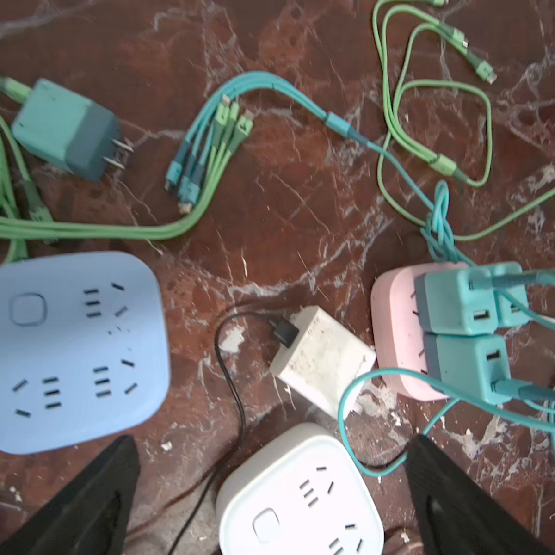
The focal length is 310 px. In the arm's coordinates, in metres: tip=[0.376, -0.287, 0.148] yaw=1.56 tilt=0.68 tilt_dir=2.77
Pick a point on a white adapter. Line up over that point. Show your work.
White adapter: pixel (294, 503)
Spot straight below the gripper: (216, 384)
Gap right in the picture ≈ 0.047 m
Gap up in the picture ≈ -0.067 m
Picture right, in the arm's axes = (cos(yaw), sin(yaw)) = (cos(1.56), sin(1.56)) = (0.011, 1.000)
Picture up, in the arm's axes = (-sin(yaw), cos(yaw)) = (-1.000, 0.011)
Move = gap right × picture right + gap up × picture up = 0.047 × (0.011, 1.000) + (-0.067) × (-1.000, 0.011) = (0.068, 0.046) m
Goal = tip + move = (0.376, -0.287) + (0.068, 0.046) = (0.444, -0.241) m
Length of the move = √(0.068² + 0.046²) = 0.082 m
Lined up to begin with (within 0.02 m)? 0.082 ≥ 0.02, so no
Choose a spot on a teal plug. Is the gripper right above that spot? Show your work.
Teal plug: pixel (466, 361)
Spot straight below the gripper: (216, 384)
Gap right in the picture ≈ 0.152 m
Gap up in the picture ≈ 0.017 m
Picture right, in the arm's axes = (cos(yaw), sin(yaw)) = (cos(1.56), sin(1.56)) = (0.011, 1.000)
Picture up, in the arm's axes = (-sin(yaw), cos(yaw)) = (-1.000, 0.011)
Move = gap right × picture right + gap up × picture up = 0.152 × (0.011, 1.000) + 0.017 × (-1.000, 0.011) = (-0.015, 0.152) m
Goal = tip + move = (0.376, -0.287) + (-0.015, 0.152) = (0.361, -0.135) m
Length of the move = √((-0.015)² + 0.152²) = 0.153 m
Lined up (within 0.02 m)? 0.153 ≥ 0.02, so no
